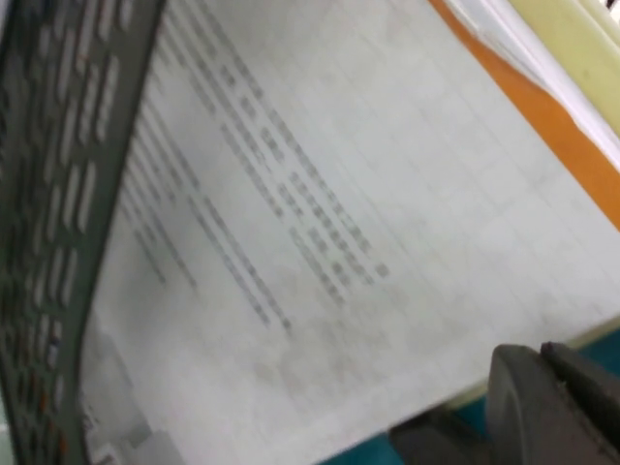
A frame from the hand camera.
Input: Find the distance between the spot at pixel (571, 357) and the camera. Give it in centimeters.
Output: 10.6 centimeters.
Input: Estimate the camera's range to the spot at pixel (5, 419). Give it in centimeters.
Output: 30.9 centimeters.
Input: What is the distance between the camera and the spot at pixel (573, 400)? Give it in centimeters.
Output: 9.2 centimeters.
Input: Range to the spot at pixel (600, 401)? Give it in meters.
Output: 0.093 meters.
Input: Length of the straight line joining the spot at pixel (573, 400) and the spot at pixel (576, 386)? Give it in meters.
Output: 0.007 meters.
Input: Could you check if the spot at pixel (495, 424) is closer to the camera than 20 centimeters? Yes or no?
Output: Yes.
